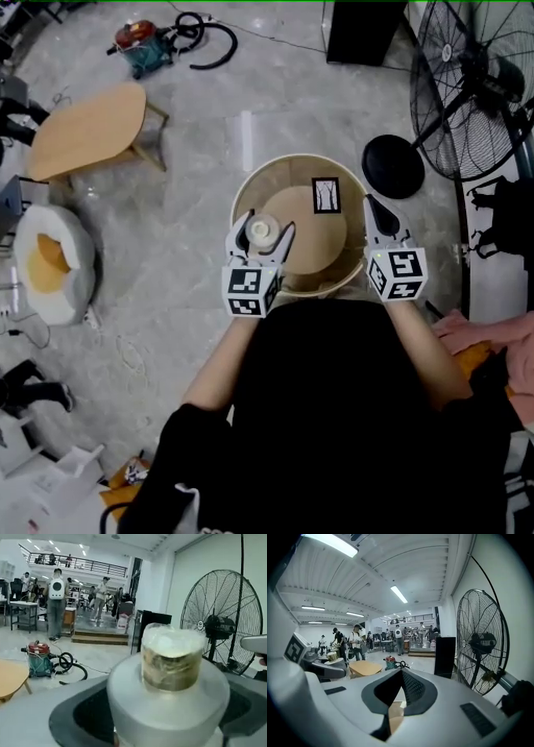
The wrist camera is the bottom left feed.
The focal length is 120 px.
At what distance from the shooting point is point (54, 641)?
2914 mm

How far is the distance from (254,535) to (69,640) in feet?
13.811

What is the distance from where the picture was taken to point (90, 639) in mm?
3256

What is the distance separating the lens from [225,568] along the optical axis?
110.7 centimetres

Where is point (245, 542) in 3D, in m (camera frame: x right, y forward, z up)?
(1.360, 0.717, 1.206)

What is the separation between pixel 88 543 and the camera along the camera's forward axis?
2846 mm

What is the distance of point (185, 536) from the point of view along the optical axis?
1551 mm

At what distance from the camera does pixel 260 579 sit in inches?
27.75

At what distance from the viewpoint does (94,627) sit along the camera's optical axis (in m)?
3.931

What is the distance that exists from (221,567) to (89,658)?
283.6cm

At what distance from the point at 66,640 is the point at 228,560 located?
12.705ft

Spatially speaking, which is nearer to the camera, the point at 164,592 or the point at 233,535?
the point at 233,535

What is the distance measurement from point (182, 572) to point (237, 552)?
130.1 centimetres

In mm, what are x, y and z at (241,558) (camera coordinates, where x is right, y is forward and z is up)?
(1318, 843, 993)

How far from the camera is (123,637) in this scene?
11.943ft

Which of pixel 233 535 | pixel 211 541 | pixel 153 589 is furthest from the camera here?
pixel 153 589

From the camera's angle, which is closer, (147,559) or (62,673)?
(62,673)

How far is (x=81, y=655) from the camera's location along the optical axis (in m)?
2.506

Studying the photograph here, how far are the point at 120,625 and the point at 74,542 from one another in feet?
9.743

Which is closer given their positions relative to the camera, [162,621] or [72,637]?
[162,621]

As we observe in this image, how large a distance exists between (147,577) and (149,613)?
288.5cm

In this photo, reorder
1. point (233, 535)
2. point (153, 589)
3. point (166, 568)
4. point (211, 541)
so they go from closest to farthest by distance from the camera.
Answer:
point (233, 535), point (211, 541), point (166, 568), point (153, 589)

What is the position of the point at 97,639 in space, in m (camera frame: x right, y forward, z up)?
(-0.971, 3.320, 0.018)
